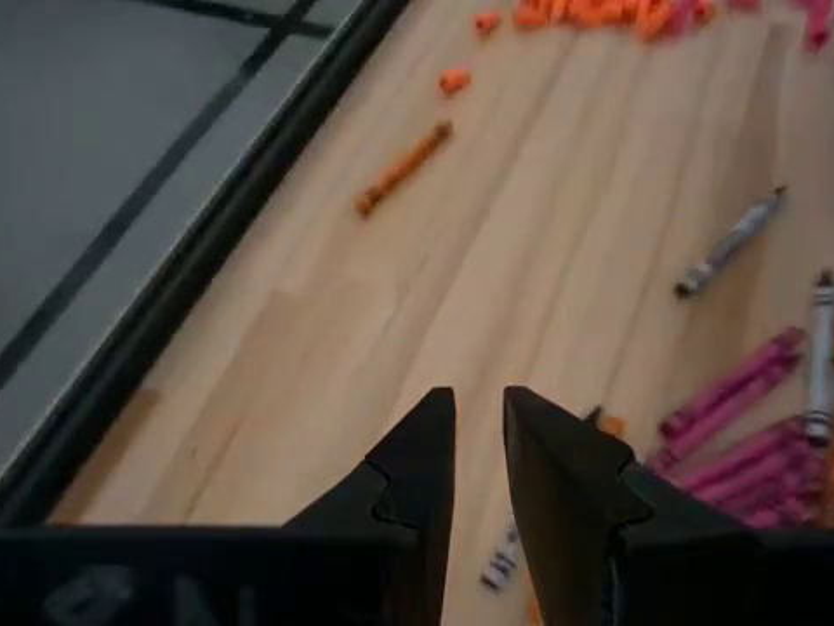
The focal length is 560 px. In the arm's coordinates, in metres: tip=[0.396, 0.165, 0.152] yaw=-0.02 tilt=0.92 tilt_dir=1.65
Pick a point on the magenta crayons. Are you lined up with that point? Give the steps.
Magenta crayons: at (730, 386)
Spot straight below the gripper: (510, 554)
Gap right in the picture ≈ 0.104 m
Gap up in the picture ≈ 0.066 m
Picture right, in the arm's axes = (cos(yaw), sin(yaw)) = (cos(-0.02), sin(-0.02)) = (1.000, -0.020)
Picture up, in the arm's axes = (-sin(yaw), cos(yaw)) = (0.020, 1.000)
Move = gap right · picture right + gap up · picture up = 0.104 · (1.000, -0.020) + 0.066 · (0.020, 1.000) = (0.105, 0.064) m
Target = tip + move = (0.396, 0.165) + (0.105, 0.064) = (0.501, 0.229) m
Length of the move = √(0.105² + 0.064²) = 0.123 m
Lined up (within 0.02 m)? 0.123 ≥ 0.02, so no
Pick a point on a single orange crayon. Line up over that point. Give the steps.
Single orange crayon: at (405, 169)
Spot straight below the gripper: (510, 554)
Gap right in the picture ≈ -0.047 m
Gap up in the picture ≈ 0.214 m
Picture right, in the arm's axes = (cos(yaw), sin(yaw)) = (cos(-0.02), sin(-0.02)) = (1.000, -0.020)
Picture up, in the arm's axes = (-sin(yaw), cos(yaw)) = (0.020, 1.000)
Move = gap right · picture right + gap up · picture up = -0.047 · (1.000, -0.020) + 0.214 · (0.020, 1.000) = (-0.043, 0.215) m
Target = tip + move = (0.396, 0.165) + (-0.043, 0.215) = (0.353, 0.380) m
Length of the move = √((-0.043)² + 0.215²) = 0.219 m
Lined up before the move (within 0.02 m)? 0.219 ≥ 0.02, so no
